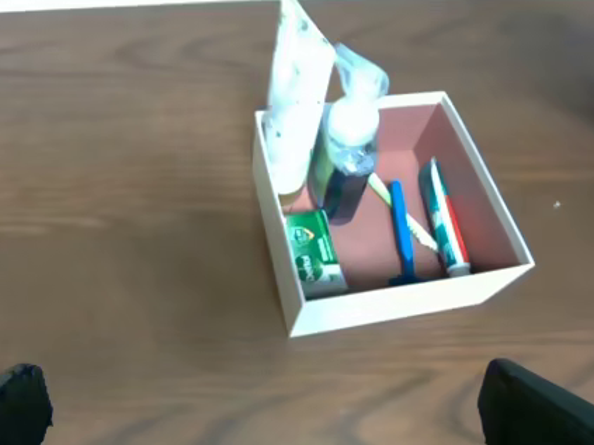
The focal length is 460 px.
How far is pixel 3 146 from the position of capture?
47.7 centimetres

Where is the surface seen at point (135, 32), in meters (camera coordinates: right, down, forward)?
(-0.214, -0.251, 0.585)

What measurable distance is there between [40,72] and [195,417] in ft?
1.479

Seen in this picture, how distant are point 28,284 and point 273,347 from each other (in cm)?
23.7

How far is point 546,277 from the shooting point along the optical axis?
47.8 centimetres

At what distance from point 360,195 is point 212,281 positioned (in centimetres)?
16.1

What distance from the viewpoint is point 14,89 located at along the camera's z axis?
1.700ft

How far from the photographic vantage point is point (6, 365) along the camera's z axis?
369mm

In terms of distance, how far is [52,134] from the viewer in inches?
19.41

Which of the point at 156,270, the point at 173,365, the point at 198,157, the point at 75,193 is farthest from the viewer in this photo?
the point at 198,157

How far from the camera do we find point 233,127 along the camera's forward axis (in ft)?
1.729

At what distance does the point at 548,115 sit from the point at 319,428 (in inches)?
18.48

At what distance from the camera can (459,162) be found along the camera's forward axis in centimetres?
44.8

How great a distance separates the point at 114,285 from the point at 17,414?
0.360 meters

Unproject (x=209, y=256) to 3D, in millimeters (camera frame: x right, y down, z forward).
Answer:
(-86, 33, 443)

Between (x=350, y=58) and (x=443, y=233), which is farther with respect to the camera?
(x=443, y=233)

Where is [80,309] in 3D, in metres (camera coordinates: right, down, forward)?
(-0.199, 0.080, 0.401)

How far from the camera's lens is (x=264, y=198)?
433mm

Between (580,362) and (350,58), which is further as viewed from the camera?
(580,362)

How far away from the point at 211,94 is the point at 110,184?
0.167m

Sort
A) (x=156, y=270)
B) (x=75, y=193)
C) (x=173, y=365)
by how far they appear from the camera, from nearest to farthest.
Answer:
(x=173, y=365)
(x=156, y=270)
(x=75, y=193)

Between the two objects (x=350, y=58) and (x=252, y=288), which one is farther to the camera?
(x=252, y=288)

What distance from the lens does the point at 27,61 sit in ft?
1.777
